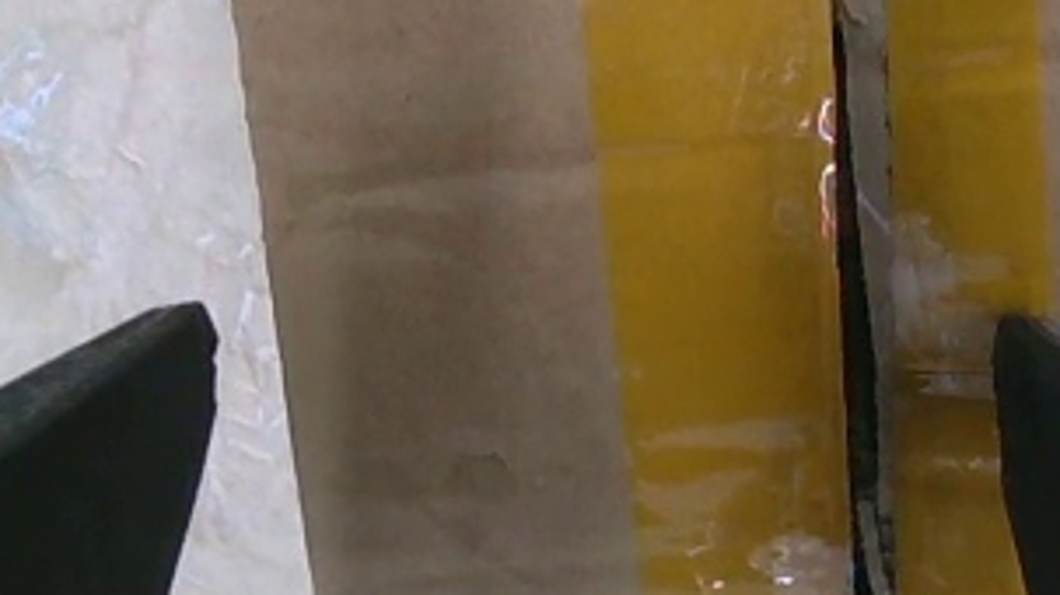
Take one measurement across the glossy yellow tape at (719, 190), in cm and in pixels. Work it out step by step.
Physical span ≈ 2.2 cm
Opposite edges: (603, 202), (829, 180)
Apparent span = √((829 − 603)² + (202 − 180)²) = 227 px
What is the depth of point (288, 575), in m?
0.297
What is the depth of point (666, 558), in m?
0.140
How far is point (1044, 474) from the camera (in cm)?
12.5
